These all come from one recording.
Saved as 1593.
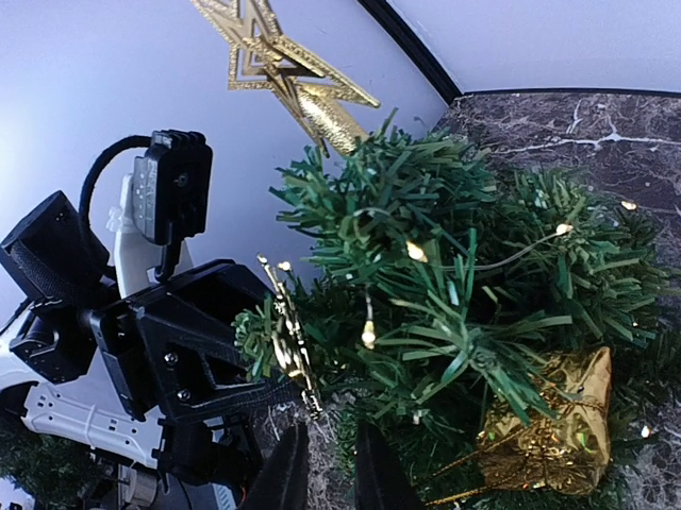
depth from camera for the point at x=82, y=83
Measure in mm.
about 428 mm
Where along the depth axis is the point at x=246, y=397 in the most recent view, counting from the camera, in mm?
about 151 mm
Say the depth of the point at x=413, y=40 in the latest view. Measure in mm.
about 603 mm
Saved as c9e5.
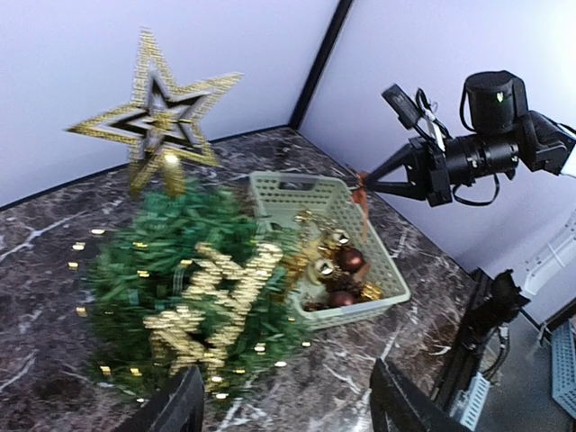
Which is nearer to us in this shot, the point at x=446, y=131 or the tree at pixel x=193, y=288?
the tree at pixel x=193, y=288
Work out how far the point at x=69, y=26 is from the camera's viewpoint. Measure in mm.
about 334 mm
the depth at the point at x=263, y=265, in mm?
about 171 mm
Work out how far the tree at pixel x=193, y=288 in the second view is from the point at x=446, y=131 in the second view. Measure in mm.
about 341 mm
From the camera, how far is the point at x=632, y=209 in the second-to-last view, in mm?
about 280 mm
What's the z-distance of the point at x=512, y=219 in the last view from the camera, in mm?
about 639 mm
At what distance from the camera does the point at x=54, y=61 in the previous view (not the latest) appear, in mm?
about 396 mm
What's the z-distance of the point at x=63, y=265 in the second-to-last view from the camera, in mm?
about 182 mm
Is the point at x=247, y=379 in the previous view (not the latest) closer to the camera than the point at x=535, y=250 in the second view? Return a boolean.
true
